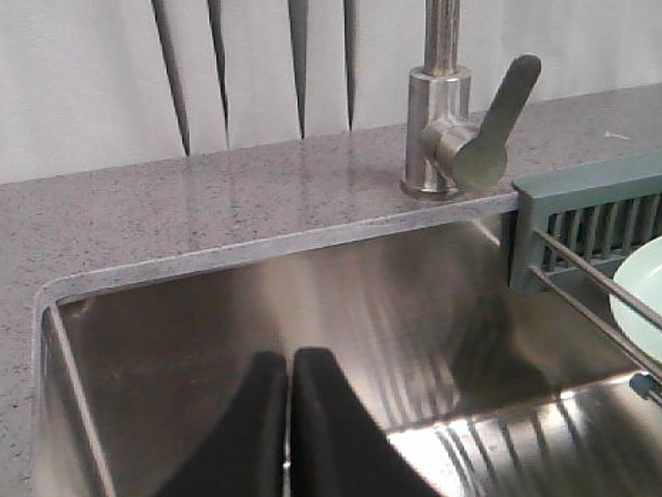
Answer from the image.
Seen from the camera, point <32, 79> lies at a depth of 57.0cm.
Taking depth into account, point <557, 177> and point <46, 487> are 41.7cm apart.
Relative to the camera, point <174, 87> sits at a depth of 60.5cm.
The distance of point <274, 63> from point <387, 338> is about 26.6cm.
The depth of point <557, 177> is 55.4cm.
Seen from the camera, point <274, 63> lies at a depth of 62.8cm.
